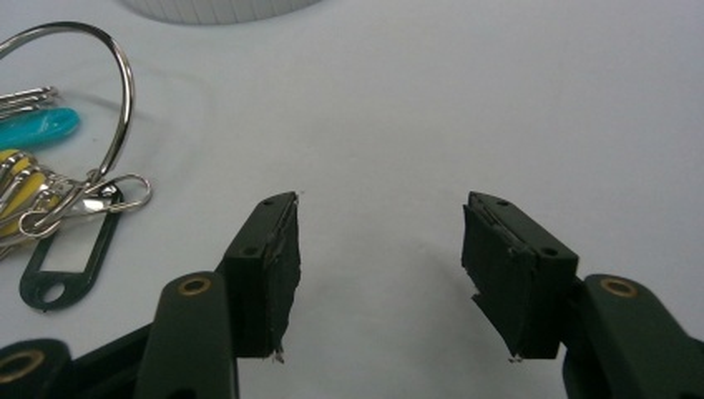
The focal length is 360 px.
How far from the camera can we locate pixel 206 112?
159 millimetres

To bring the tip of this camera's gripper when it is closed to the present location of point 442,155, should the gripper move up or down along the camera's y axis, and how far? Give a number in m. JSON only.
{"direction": "up", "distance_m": 0.024}

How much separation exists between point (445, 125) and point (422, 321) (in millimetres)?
82

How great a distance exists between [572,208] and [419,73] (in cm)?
8.8

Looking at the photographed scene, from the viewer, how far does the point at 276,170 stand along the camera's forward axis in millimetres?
141

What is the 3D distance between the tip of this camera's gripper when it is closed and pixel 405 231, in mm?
18

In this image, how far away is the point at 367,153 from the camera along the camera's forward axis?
0.474 feet

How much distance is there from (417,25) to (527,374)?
166 millimetres

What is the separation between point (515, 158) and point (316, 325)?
3.86 inches

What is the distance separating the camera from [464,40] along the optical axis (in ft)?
0.595

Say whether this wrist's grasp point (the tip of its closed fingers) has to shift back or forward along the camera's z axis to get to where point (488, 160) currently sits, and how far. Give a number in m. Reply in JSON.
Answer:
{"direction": "forward", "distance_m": 0.029}

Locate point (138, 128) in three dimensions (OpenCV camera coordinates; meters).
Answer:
(-0.092, -0.030, 0.155)

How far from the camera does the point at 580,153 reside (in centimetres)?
14.2

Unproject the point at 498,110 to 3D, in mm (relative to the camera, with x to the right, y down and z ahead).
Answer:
(64, -38, 156)

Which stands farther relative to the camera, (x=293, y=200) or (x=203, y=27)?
(x=203, y=27)

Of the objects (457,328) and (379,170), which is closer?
(457,328)

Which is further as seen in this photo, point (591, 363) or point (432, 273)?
point (432, 273)

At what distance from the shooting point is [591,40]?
180mm

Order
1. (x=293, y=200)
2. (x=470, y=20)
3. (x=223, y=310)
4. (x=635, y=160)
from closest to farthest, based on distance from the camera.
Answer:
(x=223, y=310)
(x=293, y=200)
(x=635, y=160)
(x=470, y=20)

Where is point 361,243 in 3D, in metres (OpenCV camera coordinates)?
(0.003, 0.015, 0.124)

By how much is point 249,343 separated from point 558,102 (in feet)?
0.518

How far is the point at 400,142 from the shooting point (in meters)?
0.147

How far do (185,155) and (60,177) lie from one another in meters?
0.042

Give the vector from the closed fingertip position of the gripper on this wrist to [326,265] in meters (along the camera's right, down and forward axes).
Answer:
(-0.017, 0.015, 0.008)

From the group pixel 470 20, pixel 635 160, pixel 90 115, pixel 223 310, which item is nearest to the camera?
pixel 223 310

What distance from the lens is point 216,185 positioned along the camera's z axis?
0.138 m

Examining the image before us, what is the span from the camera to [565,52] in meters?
0.175
